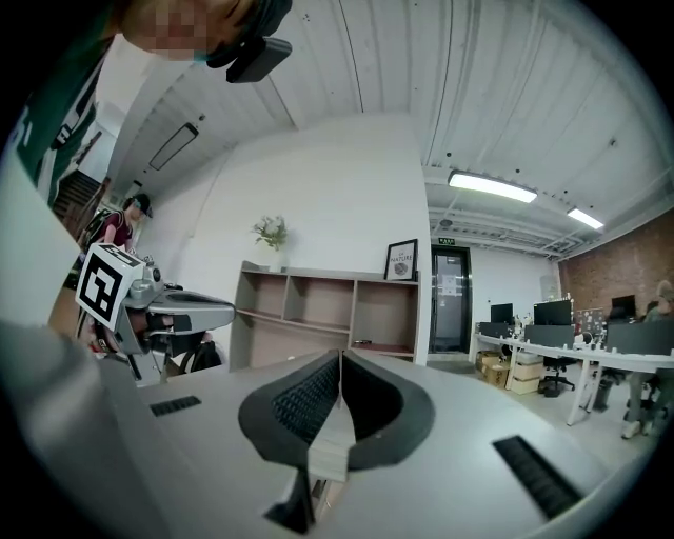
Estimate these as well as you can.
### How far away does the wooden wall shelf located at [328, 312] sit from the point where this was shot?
803 millimeters

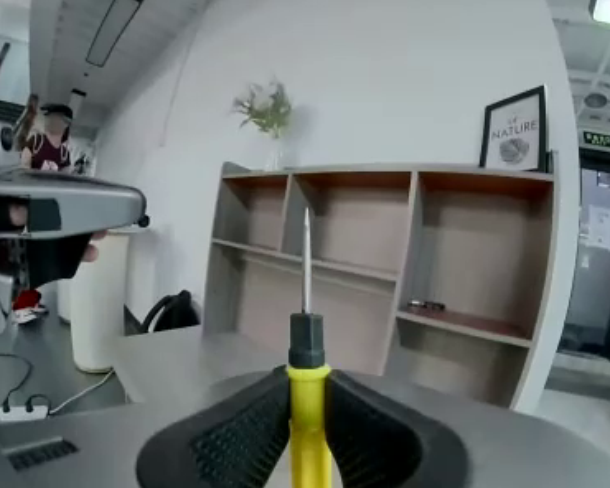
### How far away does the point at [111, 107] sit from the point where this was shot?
3119 millimeters

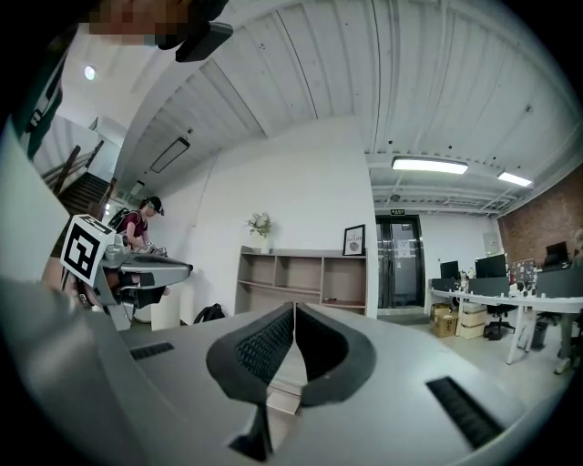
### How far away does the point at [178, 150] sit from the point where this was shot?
1423 millimeters

